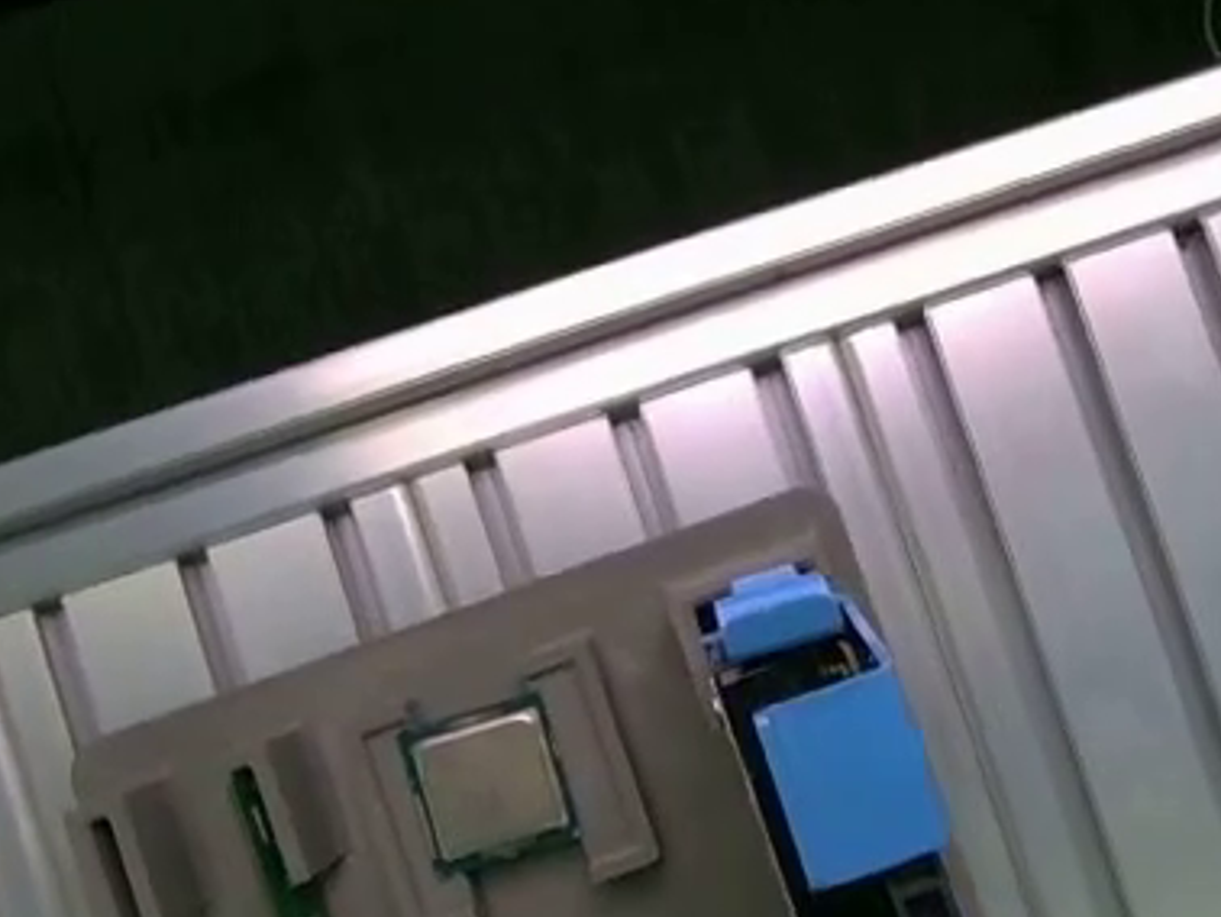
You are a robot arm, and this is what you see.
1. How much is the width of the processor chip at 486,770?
3.4 cm
